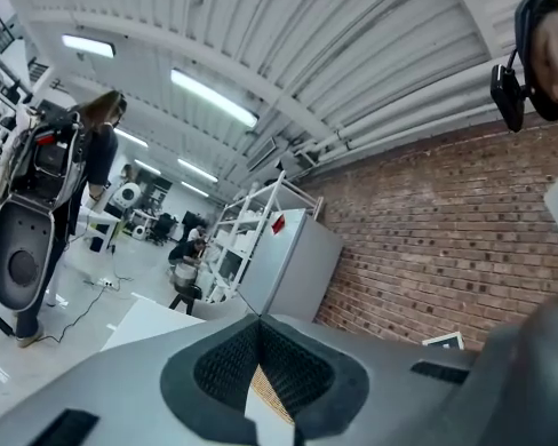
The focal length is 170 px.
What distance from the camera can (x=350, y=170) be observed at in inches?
79.97

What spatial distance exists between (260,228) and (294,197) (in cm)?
59.1

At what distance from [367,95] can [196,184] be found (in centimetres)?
427.0

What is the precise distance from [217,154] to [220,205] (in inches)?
57.82

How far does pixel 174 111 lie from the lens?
2761mm

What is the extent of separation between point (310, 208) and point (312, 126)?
3.407 feet

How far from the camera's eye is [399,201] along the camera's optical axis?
4.349ft

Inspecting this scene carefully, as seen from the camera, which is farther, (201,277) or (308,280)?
(201,277)

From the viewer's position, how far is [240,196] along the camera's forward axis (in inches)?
145.07

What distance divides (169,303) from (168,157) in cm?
388.4

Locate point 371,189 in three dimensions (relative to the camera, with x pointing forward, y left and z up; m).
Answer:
(1.647, -0.923, 0.338)

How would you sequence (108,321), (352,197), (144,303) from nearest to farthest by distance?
(144,303) < (108,321) < (352,197)

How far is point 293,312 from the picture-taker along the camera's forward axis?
1.249 metres

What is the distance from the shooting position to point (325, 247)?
1407 mm

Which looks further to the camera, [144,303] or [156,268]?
[156,268]

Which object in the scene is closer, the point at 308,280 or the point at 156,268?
the point at 308,280

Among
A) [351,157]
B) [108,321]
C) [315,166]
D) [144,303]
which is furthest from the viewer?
[315,166]

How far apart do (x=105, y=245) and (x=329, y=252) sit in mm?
2224

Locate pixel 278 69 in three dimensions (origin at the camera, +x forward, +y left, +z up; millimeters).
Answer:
(1562, -40, 1698)

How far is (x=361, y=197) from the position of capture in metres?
1.704

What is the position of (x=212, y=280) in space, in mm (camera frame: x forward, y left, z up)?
(2309, 963, -846)

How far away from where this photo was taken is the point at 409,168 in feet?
4.434

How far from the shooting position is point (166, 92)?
7.368 feet
